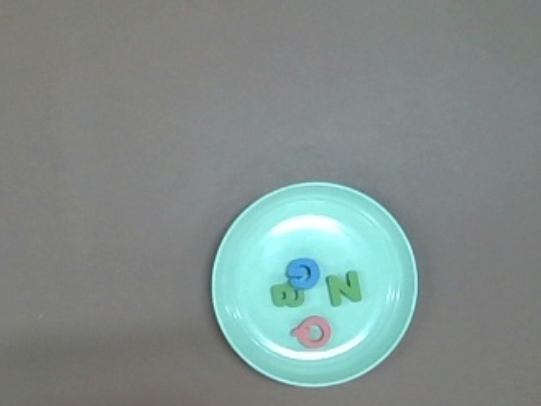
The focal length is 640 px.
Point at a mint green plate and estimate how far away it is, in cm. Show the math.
Location: (316, 265)
Edges: (212, 284), (416, 284)
Size in the image = 416 − 212 = 204 px
Real size ≈ 19.7 cm
Depth = focal length × real size / size in the image = 640 × 19.7 / 204 = 61.8 cm
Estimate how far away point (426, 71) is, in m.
0.62
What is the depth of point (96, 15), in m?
0.62
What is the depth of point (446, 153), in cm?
62.4
